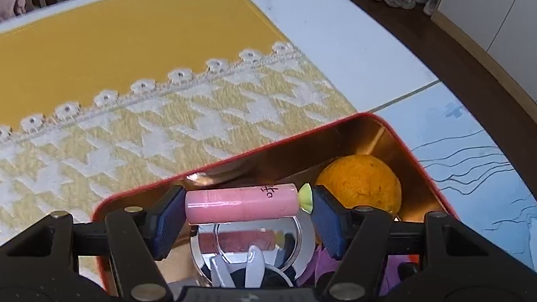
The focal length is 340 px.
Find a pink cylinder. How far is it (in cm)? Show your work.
Location: (252, 203)
Edges: (241, 187), (243, 221)
Size in pixels = √((243 − 241)² + (221 − 187)²) = 34 px
Real size ≈ 1.5 cm
Distance = focal length × real size / size in pixels = 340 × 1.5 / 34 = 15.0 cm
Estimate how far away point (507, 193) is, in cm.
24.4
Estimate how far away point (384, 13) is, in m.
1.79
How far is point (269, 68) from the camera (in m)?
0.32
